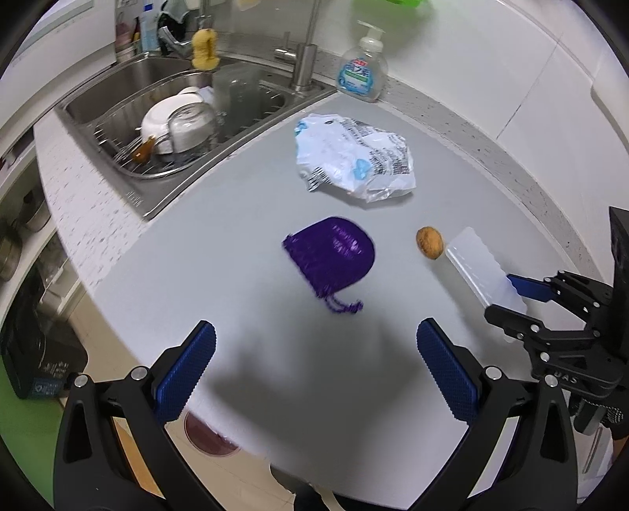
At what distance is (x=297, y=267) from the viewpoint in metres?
0.203

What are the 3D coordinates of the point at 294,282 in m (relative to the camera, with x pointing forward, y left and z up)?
(0.196, 0.016, -0.023)

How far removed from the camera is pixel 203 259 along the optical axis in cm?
19.0

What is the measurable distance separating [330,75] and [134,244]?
18.63 inches

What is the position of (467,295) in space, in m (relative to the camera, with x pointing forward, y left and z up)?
(0.224, -0.168, -0.045)

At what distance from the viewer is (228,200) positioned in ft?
0.729

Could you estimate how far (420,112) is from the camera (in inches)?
14.71

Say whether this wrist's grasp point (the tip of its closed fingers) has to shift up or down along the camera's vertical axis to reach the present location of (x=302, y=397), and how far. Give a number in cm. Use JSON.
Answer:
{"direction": "down", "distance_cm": 7.0}

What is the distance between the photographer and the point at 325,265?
0.649ft

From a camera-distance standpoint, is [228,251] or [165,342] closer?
[165,342]

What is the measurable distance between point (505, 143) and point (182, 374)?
544 millimetres

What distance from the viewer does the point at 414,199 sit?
0.273 meters

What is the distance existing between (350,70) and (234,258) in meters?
0.386

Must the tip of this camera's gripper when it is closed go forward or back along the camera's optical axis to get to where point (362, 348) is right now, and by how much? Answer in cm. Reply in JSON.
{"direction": "forward", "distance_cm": 5.0}

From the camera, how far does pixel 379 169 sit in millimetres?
215

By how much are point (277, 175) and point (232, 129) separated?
16.3cm

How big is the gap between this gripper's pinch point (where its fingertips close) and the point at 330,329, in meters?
0.060

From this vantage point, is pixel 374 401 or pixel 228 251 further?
pixel 228 251

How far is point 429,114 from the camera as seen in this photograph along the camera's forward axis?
367 millimetres

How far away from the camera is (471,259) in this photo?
17.8cm

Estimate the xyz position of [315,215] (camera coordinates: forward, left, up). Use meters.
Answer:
(0.232, -0.001, 0.038)

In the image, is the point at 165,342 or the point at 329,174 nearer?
the point at 165,342

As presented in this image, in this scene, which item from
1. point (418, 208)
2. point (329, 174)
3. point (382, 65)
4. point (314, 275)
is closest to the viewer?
point (314, 275)

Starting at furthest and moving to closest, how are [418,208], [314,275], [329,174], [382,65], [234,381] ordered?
[382,65] > [418,208] > [329,174] > [314,275] > [234,381]

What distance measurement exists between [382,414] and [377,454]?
0.124 feet

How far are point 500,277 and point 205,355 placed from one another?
23.7 centimetres

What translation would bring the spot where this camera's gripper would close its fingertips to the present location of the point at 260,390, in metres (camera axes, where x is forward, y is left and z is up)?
(0.022, 0.039, -0.063)
